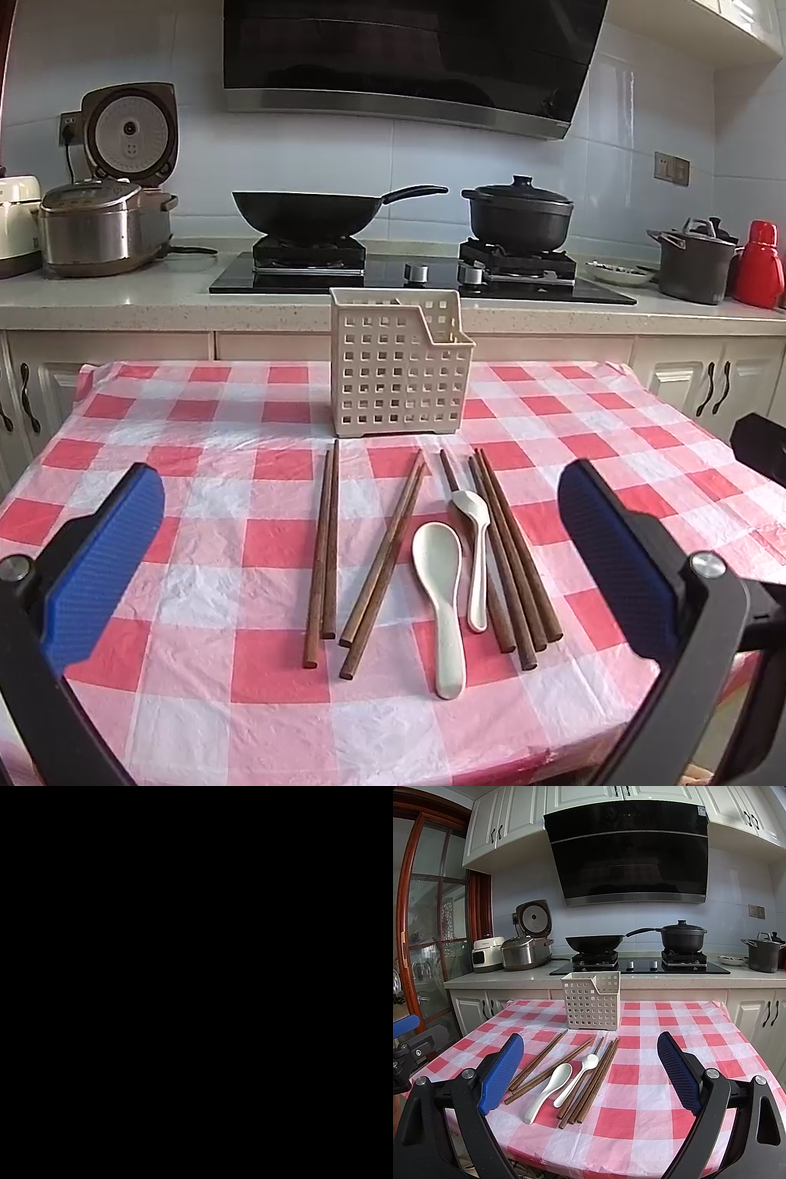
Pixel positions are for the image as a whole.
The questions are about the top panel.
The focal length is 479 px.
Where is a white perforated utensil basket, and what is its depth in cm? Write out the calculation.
Pixel: (398, 363)
Opposite edges: (331, 364), (472, 364)
Size in pixels = 472 - 331 = 141 px
Physical size ≈ 14.8 cm
Distance from the camera = focal length * physical size / size in pixels = 479 * 14.8 / 141 = 50.3 cm
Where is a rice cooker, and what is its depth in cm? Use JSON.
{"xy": [106, 219], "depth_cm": 79.9}
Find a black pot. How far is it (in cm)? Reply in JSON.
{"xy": [518, 214], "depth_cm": 90.5}
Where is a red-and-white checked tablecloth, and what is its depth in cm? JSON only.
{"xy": [209, 690], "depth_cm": 20.5}
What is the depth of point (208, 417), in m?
0.532
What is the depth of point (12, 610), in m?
0.055
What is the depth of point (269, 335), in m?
0.694
